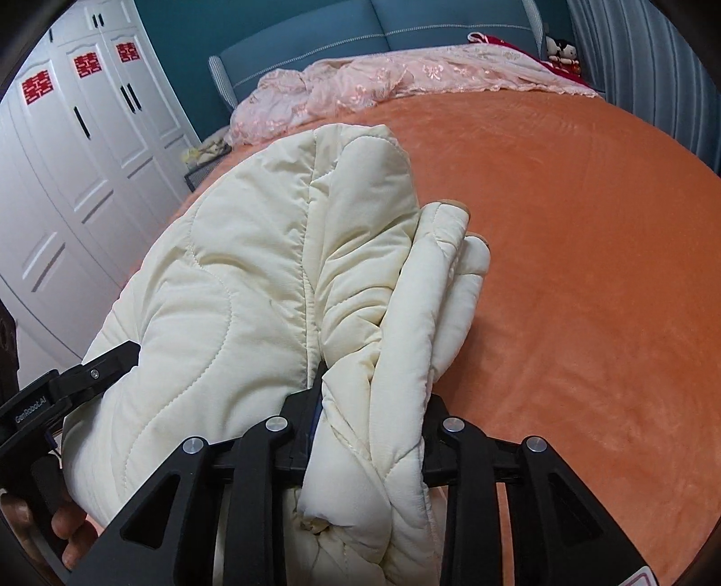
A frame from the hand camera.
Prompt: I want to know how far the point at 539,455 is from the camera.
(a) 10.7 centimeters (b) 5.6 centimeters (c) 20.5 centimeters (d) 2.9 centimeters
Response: (b) 5.6 centimeters

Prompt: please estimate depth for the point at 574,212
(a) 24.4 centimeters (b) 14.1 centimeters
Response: (a) 24.4 centimeters

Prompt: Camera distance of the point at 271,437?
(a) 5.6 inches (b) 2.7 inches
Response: (b) 2.7 inches

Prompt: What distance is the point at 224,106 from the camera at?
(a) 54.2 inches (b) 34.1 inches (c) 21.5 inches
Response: (a) 54.2 inches

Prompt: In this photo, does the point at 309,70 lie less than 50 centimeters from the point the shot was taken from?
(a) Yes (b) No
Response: (b) No

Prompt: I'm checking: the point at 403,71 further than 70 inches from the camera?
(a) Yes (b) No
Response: (b) No

